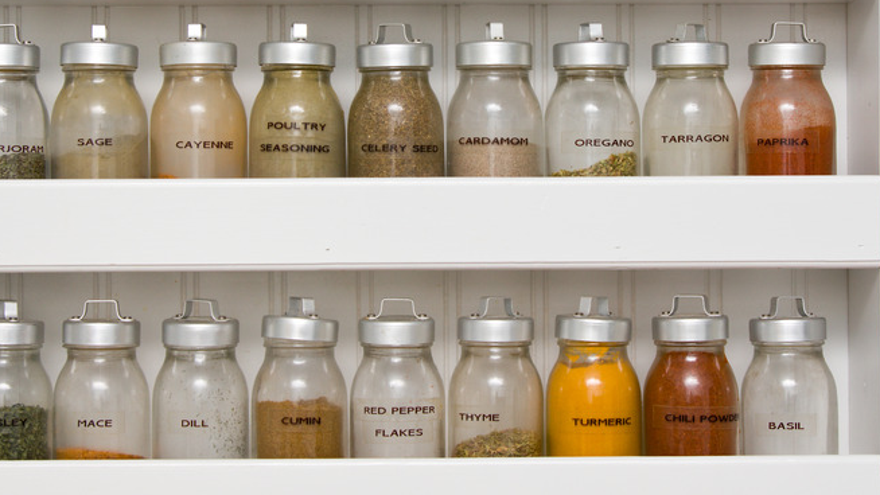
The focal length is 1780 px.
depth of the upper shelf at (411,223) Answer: 41.8in
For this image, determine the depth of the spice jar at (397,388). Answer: 42.5in
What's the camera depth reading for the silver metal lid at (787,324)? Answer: 42.6in
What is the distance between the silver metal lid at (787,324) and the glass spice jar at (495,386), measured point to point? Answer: 7.1in
